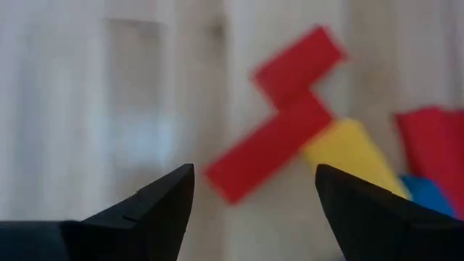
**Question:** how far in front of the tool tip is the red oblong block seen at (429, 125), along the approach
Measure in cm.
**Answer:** 6.0 cm forward.

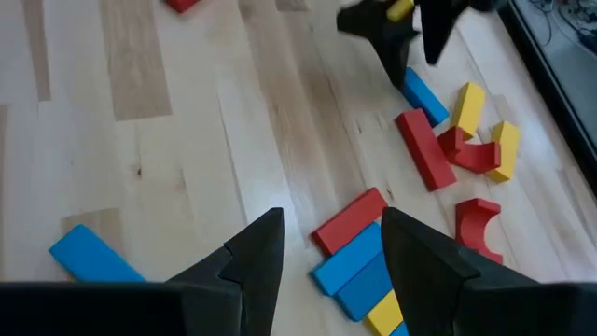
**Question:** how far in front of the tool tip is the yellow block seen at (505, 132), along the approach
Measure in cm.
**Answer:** 26.2 cm forward.

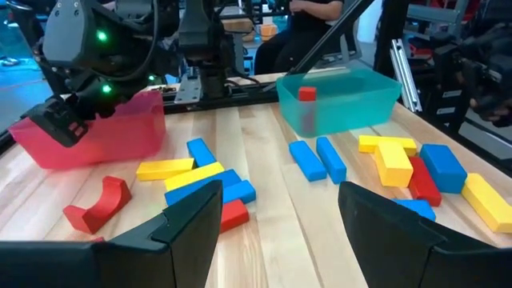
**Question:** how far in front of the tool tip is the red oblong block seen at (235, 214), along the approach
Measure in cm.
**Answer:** 13.7 cm forward.

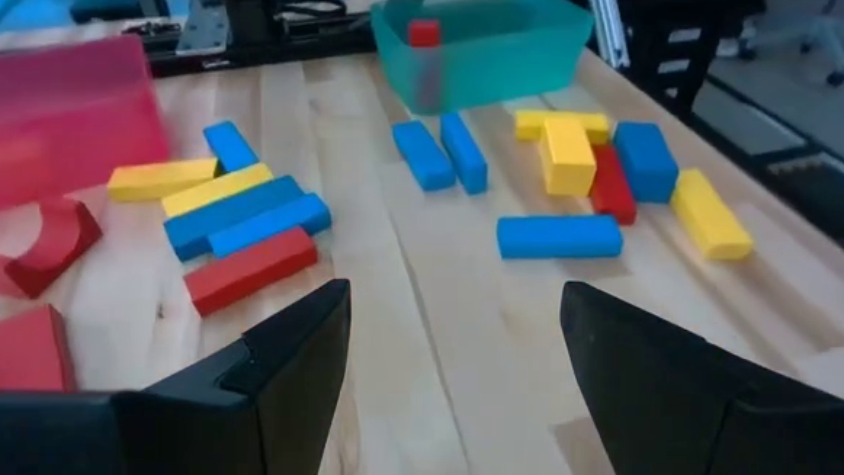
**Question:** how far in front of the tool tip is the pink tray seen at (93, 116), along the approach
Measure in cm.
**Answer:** 23.6 cm forward.

